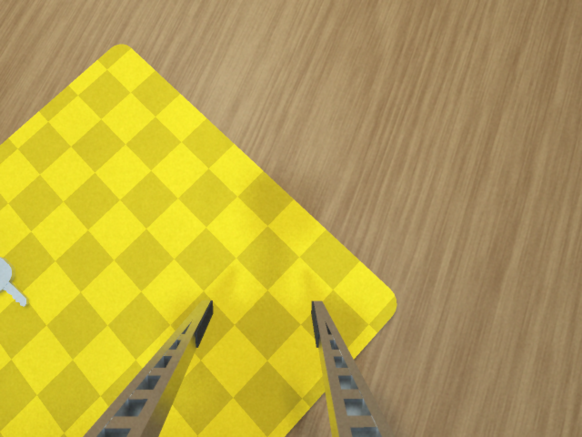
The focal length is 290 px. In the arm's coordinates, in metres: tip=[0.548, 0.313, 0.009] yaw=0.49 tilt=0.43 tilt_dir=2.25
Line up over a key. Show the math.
Key: pixel (7, 282)
Spot straight below the gripper: (280, 293)
Offset right in the picture ≈ -0.214 m
Offset up in the picture ≈ 0.005 m
Picture right, in the arm's axes = (cos(yaw), sin(yaw)) = (cos(0.49), sin(0.49)) = (0.882, 0.471)
Picture up, in the arm's axes = (-sin(yaw), cos(yaw)) = (-0.471, 0.882)
Move = offset right × picture right + offset up × picture up = -0.214 × (0.882, 0.471) + 0.005 × (-0.471, 0.882) = (-0.191, -0.096) m
Goal = tip + move = (0.548, 0.313) + (-0.191, -0.096) = (0.357, 0.217) m
Length of the move = √((-0.191)² + (-0.096)²) = 0.214 m
Lined up to begin with (within 0.02 m)? 0.214 ≥ 0.02, so no
